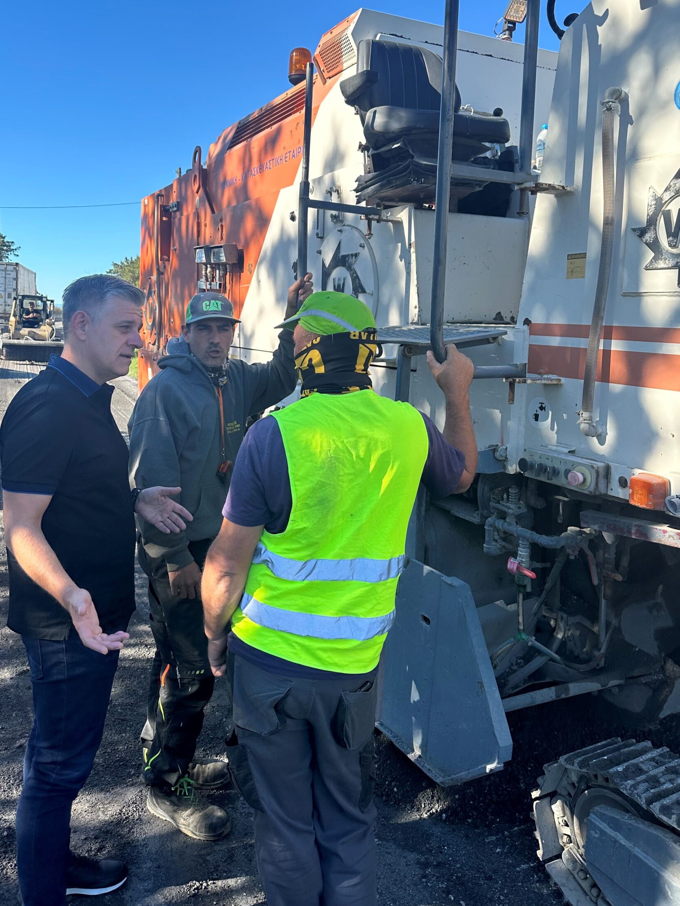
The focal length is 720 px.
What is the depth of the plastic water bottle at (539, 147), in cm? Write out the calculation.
Opposite edges: (543, 123), (536, 171)
Physical span ~ 25.4 cm
Span in the image = sqrt((543 - 536)**2 + (171 - 123)**2) = 49 px
Depth = focal length * physical span / span in the image = 720 * 25.4 / 49 = 373.2 cm
